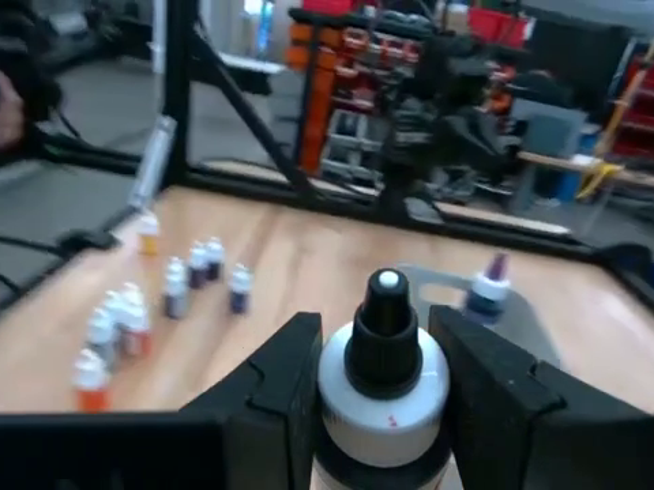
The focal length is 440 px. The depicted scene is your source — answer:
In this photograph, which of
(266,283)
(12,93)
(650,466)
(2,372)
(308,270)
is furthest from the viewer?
(12,93)

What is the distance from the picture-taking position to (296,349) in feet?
0.26

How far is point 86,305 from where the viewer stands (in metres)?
0.41

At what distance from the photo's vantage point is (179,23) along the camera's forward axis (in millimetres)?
615

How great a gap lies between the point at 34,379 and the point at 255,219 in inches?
14.69

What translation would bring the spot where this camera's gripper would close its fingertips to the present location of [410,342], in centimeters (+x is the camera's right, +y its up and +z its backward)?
(0.3, 0.1, 2.8)

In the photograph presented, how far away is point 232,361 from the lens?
375 millimetres

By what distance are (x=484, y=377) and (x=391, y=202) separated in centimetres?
66.1

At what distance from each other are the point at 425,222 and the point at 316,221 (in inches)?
7.08

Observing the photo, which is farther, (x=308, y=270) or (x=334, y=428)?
(x=308, y=270)

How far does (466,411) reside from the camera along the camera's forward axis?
0.258 ft

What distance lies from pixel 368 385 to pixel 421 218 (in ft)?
2.17

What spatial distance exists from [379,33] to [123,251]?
1909 mm

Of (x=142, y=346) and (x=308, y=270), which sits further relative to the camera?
(x=308, y=270)

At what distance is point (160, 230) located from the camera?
567mm

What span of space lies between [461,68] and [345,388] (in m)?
0.51

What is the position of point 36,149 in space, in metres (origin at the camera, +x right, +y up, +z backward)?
(-0.469, 0.155, -0.716)

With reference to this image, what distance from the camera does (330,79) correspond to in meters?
2.33

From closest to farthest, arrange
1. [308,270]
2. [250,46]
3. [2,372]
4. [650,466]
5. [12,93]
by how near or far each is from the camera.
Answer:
1. [650,466]
2. [2,372]
3. [308,270]
4. [12,93]
5. [250,46]

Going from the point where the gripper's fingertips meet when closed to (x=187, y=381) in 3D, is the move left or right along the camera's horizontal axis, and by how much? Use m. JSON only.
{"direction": "left", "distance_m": 0.121}

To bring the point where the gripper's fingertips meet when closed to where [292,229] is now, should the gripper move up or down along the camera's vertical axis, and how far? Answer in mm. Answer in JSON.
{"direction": "up", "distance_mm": 42}

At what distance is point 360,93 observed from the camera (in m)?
2.27

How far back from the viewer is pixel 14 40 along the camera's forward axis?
620mm

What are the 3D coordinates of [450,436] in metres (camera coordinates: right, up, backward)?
(0.025, -0.038, -0.088)

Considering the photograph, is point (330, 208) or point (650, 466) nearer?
point (650, 466)

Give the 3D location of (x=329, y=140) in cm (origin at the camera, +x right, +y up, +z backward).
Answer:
(1.2, 55.7, -237.2)

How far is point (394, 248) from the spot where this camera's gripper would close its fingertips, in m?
0.55
